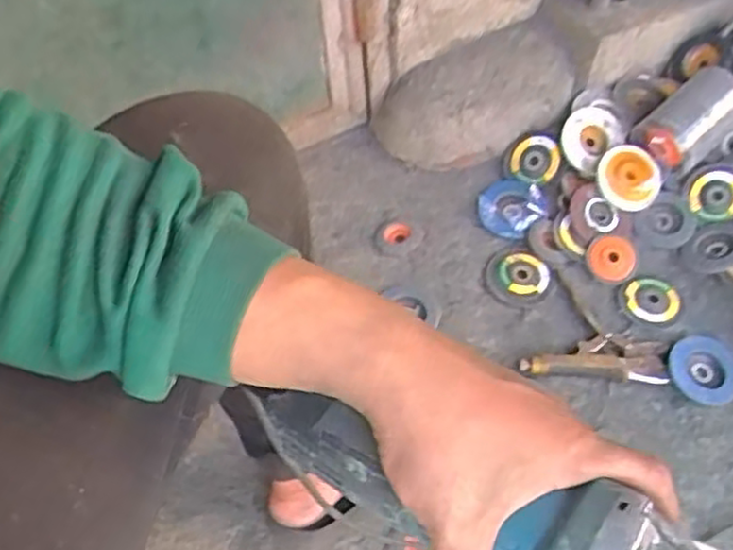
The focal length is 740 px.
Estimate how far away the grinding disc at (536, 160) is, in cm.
110.7
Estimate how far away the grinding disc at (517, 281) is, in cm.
103.3
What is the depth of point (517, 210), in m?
1.062
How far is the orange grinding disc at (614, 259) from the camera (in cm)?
103.4
